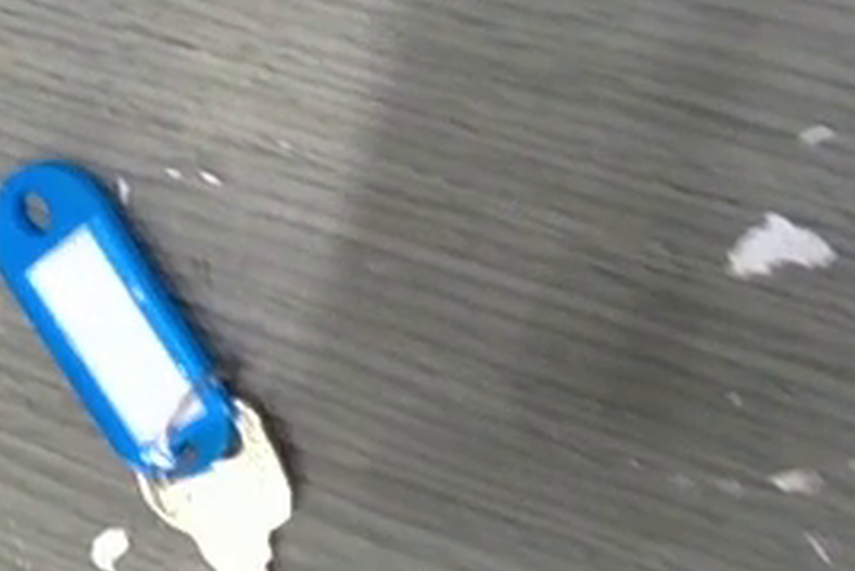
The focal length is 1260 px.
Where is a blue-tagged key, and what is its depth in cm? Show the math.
Location: (110, 323)
Endpoints: (19, 174), (197, 469)
Apparent size = √((197 − 19)² + (469 − 174)²) = 345 px
Real size ≈ 4.7 cm
Depth = focal length × real size ÷ apparent size = 1260 × 4.7 ÷ 345 = 17.2 cm
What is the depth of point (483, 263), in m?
0.152
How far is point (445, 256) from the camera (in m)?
0.154
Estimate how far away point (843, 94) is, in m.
0.129
